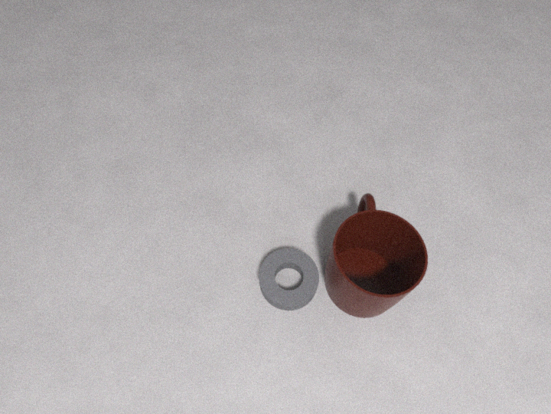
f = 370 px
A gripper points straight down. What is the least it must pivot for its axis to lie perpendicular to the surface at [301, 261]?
1°.
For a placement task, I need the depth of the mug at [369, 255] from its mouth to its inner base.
8.7 cm.
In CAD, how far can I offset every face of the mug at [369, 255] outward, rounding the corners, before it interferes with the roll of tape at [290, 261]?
0.7 cm.
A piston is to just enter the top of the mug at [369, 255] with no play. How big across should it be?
8.4 cm.
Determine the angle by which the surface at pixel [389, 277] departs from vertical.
89°.
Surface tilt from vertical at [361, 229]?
1°.
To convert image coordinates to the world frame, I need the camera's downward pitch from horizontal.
61°.
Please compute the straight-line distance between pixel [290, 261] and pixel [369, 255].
9.6 cm.
